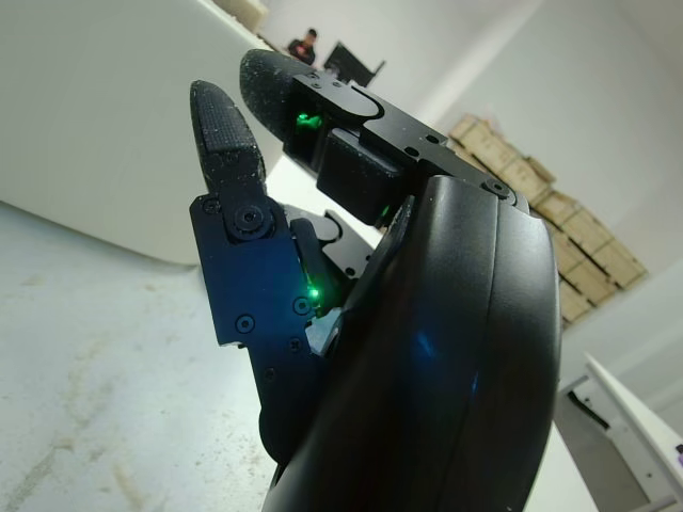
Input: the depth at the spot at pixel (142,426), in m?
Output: 0.17
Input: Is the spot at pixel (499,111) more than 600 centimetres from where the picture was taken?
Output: no
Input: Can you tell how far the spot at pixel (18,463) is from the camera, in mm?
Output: 132
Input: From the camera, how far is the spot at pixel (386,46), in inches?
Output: 127
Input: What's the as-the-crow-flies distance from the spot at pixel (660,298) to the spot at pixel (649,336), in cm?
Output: 33
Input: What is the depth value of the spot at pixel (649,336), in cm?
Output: 263
